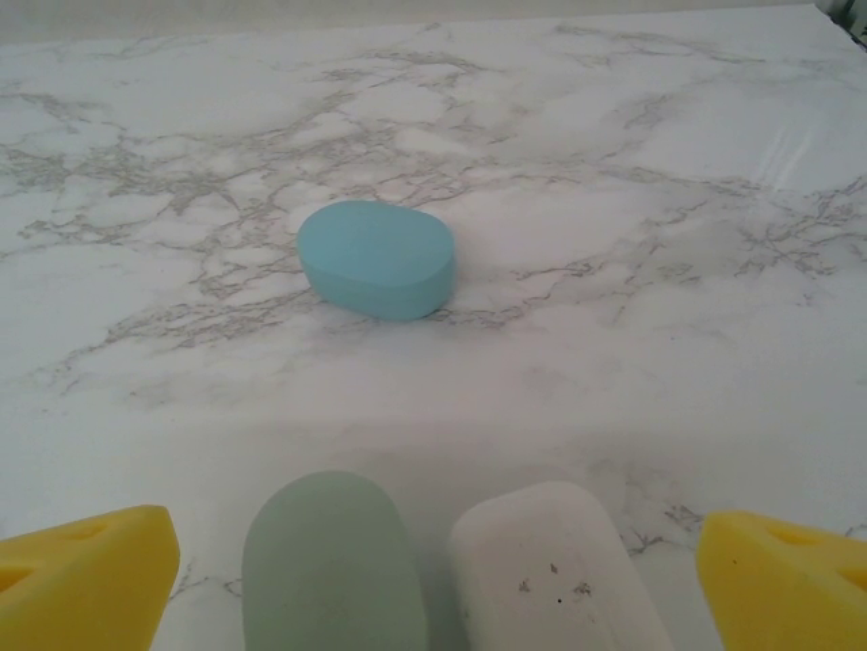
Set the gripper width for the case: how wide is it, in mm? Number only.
59
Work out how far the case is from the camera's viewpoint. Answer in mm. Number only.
189
